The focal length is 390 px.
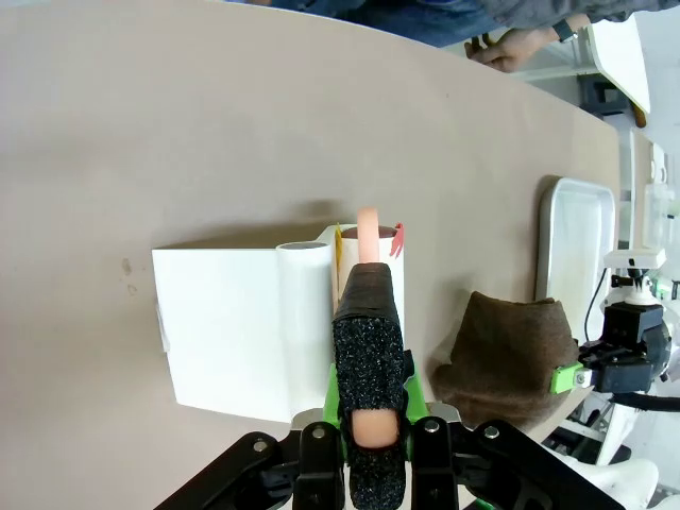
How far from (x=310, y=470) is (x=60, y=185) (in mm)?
200

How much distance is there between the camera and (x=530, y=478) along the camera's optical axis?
77 mm

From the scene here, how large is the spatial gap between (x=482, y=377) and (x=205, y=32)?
37.0 centimetres

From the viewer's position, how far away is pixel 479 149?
0.36m

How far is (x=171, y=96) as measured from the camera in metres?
0.20

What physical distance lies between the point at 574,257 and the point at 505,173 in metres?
0.25

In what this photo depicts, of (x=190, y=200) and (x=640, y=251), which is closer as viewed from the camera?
(x=190, y=200)

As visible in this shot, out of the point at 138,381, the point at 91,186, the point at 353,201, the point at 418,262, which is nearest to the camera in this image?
the point at 91,186

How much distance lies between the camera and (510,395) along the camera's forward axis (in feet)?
1.05

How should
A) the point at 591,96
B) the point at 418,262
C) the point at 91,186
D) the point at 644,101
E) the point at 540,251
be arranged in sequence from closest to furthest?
the point at 91,186 → the point at 418,262 → the point at 540,251 → the point at 644,101 → the point at 591,96

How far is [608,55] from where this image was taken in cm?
61.7

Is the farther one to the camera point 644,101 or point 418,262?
point 644,101

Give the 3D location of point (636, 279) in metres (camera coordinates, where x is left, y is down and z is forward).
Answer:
(-0.327, 0.021, 0.335)

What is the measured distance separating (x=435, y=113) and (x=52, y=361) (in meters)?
0.35

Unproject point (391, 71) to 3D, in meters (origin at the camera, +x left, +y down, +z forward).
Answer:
(-0.043, -0.157, 0.292)

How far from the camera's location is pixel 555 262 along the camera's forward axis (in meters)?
0.49

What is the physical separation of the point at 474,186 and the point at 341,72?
18.0 centimetres

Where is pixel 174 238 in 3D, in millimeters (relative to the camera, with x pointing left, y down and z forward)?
(100, -14, 219)

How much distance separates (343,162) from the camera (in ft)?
0.91

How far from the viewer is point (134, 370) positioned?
21.2 centimetres

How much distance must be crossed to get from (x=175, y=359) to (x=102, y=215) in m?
0.10

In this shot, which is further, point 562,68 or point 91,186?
point 562,68

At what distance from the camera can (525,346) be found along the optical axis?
1.036ft
